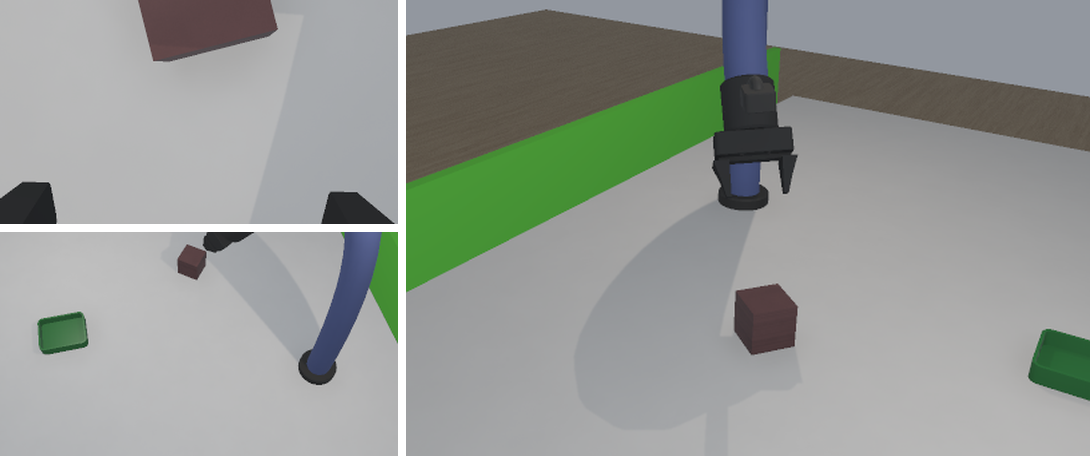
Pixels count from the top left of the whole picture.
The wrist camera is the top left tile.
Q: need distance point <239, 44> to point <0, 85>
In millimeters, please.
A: That's roughly 144mm.
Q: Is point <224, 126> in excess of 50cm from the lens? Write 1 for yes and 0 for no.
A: 0
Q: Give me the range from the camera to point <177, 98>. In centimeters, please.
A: It's 29cm away.
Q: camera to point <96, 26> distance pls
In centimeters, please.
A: 29cm, roughly.
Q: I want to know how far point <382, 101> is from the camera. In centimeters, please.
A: Depth: 28cm.
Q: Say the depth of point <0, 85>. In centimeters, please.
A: Close to 30cm.
